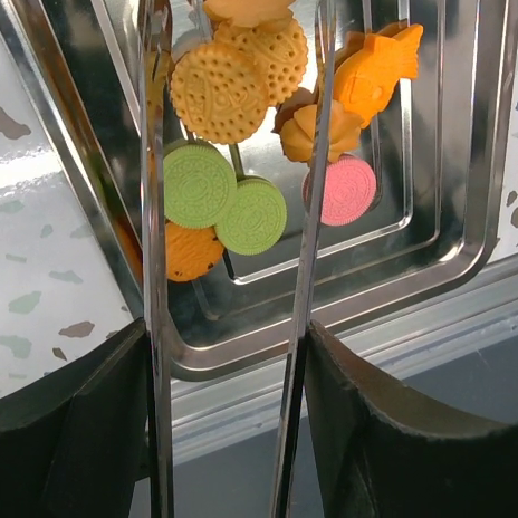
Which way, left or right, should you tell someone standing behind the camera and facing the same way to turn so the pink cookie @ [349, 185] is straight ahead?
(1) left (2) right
2
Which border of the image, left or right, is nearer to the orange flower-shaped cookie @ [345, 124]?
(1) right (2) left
1
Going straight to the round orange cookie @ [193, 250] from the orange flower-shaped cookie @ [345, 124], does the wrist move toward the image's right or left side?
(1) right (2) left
2
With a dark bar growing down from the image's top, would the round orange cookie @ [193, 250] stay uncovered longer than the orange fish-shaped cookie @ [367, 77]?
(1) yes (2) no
1
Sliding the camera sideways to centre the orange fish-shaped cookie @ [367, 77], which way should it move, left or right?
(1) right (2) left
1
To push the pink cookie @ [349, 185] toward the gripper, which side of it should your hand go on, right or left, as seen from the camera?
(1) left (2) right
2
